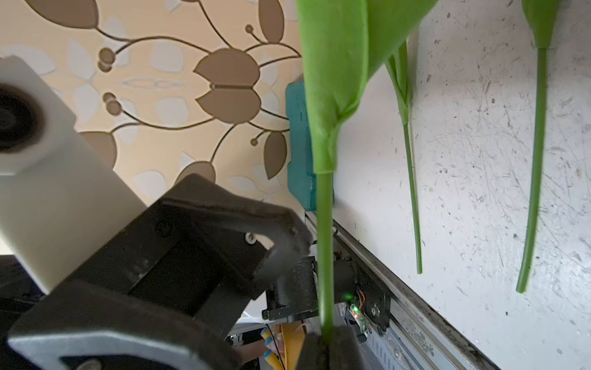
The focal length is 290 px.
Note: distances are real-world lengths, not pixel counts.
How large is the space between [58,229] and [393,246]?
0.339 metres

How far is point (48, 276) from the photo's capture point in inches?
5.24

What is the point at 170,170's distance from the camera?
0.691m

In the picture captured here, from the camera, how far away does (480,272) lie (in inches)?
9.67

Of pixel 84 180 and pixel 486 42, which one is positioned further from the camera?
pixel 486 42

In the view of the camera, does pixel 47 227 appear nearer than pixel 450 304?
Yes

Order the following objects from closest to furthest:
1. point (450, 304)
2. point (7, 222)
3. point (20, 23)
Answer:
point (7, 222)
point (450, 304)
point (20, 23)

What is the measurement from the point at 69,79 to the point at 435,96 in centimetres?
66.6

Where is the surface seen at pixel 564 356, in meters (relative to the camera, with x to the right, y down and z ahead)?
(0.183, 0.109, 0.184)

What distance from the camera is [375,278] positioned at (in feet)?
1.370

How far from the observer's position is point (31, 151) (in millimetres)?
131

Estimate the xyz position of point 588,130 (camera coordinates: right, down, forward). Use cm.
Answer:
(17.6, -3.0, 16.0)

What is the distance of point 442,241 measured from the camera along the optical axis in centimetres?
29.0

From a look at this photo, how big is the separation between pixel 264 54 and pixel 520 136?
59.3 cm

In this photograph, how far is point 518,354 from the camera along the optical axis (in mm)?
217

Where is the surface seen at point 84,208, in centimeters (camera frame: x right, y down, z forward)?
(-9.5, 1.0, 14.5)

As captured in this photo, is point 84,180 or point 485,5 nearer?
point 84,180

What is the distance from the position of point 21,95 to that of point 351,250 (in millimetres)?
448

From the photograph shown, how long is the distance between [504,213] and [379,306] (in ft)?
0.770

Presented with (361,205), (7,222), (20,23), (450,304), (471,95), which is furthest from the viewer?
(20,23)

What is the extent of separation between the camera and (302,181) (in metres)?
0.595

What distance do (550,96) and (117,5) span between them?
0.713m

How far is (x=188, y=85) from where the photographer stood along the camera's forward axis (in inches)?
26.05
